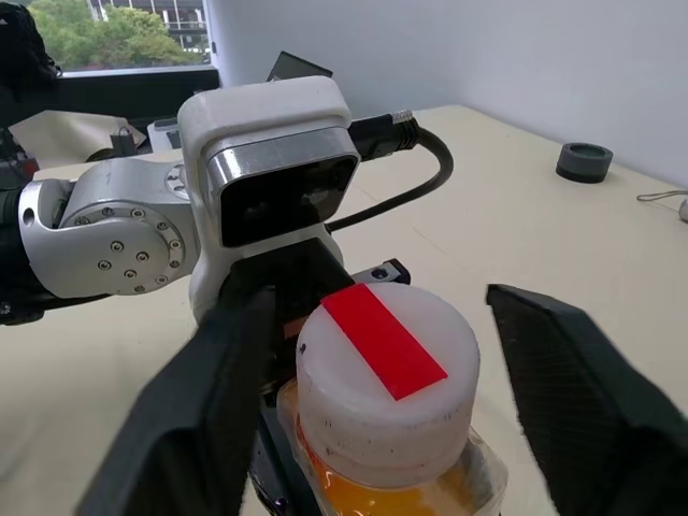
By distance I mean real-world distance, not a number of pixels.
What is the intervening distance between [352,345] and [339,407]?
1.5cm

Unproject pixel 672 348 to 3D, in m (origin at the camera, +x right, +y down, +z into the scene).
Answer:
(0.263, 0.072, 0.328)

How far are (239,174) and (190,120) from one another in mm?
24

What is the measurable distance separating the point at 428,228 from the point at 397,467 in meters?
0.408

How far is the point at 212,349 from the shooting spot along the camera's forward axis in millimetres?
71

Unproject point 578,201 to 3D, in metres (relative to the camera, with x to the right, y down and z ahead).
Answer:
(0.310, -0.071, 0.540)

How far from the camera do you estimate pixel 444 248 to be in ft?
1.455

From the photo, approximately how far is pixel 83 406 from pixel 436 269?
31.2 centimetres

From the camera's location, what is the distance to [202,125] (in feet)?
0.383

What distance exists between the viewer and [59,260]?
199 mm

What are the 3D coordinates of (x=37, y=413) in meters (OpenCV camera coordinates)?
(-0.199, 0.104, 0.275)

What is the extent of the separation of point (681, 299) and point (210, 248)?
16.68 inches

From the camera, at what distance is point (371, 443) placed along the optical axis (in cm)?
8.3

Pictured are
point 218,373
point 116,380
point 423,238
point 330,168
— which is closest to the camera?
point 218,373

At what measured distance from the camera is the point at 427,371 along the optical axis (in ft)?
0.288

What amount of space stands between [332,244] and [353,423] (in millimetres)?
104

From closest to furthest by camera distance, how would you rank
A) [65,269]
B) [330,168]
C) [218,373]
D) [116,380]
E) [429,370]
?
[218,373] < [429,370] < [330,168] < [65,269] < [116,380]

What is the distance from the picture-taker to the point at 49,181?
212 millimetres

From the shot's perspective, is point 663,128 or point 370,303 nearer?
point 370,303

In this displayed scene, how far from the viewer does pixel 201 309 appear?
17.7 cm

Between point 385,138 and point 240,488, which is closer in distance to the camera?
point 240,488

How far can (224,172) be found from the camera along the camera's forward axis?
0.113 metres

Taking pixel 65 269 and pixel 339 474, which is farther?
pixel 65 269
